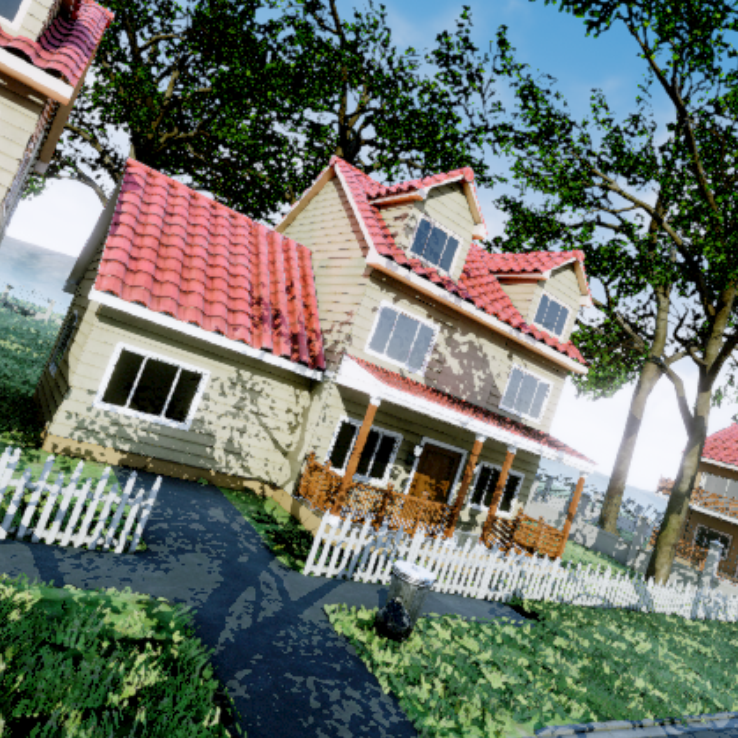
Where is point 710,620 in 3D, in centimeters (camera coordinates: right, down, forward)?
(1097, 803, 1774)

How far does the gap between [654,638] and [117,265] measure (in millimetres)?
14602

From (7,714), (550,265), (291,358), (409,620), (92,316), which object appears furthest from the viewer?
(550,265)

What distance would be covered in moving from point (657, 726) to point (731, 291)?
17727mm

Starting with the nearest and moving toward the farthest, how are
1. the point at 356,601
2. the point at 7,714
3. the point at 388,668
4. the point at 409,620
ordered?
the point at 7,714
the point at 388,668
the point at 409,620
the point at 356,601

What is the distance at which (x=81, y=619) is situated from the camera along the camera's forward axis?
19.7 ft

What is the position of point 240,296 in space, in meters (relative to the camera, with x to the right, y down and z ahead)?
(-2.97, -1.72, 13.32)

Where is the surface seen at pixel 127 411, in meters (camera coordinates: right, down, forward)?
(-4.97, 0.85, 12.03)

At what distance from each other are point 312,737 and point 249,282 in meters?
10.4

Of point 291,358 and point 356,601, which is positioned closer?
point 356,601

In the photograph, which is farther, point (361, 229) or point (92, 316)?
point (361, 229)

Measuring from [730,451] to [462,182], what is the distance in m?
28.5

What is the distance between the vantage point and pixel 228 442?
13.2m

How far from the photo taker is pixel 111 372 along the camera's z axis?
11792 mm

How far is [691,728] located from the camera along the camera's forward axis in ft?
29.9

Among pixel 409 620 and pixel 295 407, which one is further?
pixel 295 407

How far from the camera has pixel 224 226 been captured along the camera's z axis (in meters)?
14.7

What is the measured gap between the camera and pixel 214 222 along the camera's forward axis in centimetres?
1465

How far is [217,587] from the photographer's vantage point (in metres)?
8.06

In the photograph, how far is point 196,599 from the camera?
24.5 feet

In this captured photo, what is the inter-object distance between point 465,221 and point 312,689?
1172cm

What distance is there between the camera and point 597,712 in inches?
332

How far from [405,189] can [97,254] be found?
27.7 ft
